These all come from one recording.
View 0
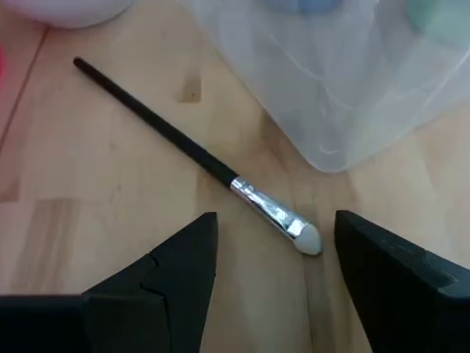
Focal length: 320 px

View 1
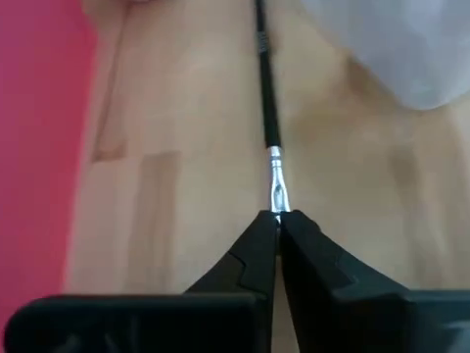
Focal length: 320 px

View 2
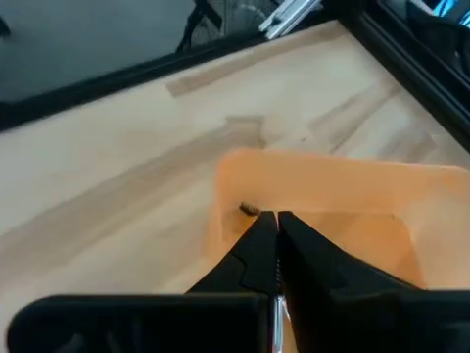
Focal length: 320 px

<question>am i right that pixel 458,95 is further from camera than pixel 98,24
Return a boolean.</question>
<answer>False</answer>
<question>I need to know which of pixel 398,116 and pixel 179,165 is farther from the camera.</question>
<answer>Pixel 398,116.</answer>
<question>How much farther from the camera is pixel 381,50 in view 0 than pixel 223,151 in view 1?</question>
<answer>1 in.</answer>
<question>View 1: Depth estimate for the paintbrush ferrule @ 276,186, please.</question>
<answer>4 in.</answer>
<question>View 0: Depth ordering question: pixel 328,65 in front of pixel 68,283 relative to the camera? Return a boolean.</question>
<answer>False</answer>
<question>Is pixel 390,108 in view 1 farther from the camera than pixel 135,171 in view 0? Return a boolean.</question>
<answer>False</answer>
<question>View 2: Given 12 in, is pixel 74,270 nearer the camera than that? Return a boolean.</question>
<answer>True</answer>
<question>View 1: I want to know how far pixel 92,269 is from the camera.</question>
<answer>5 in.</answer>
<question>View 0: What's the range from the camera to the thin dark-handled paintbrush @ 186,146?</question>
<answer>5 in.</answer>
